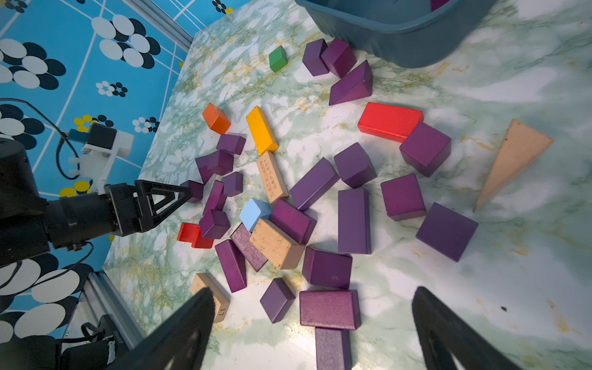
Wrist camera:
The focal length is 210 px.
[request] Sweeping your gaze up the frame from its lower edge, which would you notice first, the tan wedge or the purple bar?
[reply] the purple bar
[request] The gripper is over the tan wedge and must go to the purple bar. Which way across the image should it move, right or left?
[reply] left
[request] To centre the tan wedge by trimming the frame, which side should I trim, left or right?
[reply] left
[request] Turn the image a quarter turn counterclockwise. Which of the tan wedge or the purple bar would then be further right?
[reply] the purple bar
